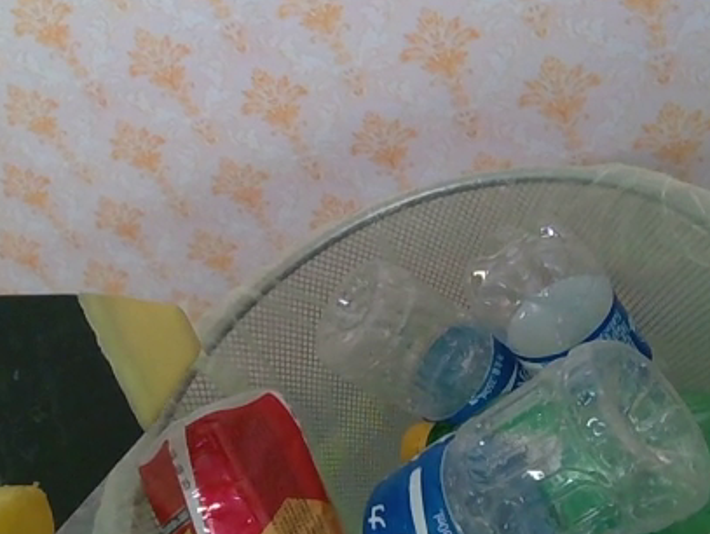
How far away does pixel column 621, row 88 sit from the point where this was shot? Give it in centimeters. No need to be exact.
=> The depth is 48 centimeters.
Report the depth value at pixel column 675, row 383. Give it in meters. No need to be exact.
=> It's roughly 0.32 meters from the lens.
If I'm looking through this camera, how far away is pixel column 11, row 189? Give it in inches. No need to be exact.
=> 27 inches, roughly.
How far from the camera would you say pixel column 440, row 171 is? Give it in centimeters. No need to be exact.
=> Roughly 56 centimeters from the viewpoint.
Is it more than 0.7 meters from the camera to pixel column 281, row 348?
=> No
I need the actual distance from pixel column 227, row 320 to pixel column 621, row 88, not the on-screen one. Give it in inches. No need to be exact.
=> It's about 13 inches.
